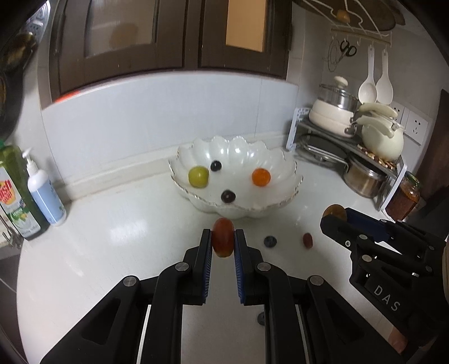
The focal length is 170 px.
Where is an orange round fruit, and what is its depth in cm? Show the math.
Position in the image: (261, 177)
Edges: (251, 174), (269, 180)
Size in the image = sqrt((269 - 251)^2 + (180 - 174)^2) = 19 px
Actual size: about 4.5 cm
Distance = focal length * actual size / size in the image = 170 * 4.5 / 19 = 40.3 cm
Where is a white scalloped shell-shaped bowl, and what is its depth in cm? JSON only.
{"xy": [283, 165], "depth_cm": 40.4}
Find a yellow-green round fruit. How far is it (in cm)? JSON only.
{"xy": [198, 176], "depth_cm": 35.9}
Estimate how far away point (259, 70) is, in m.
0.472
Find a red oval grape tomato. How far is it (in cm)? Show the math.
Position in the image: (223, 238)
Edges: (222, 217), (222, 257)
Size in the image = 257 - 217 = 40 px
Actual size: about 2.9 cm
Distance = focal length * actual size / size in the image = 170 * 2.9 / 40 = 12.3 cm
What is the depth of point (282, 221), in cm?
33.2
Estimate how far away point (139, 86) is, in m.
0.293
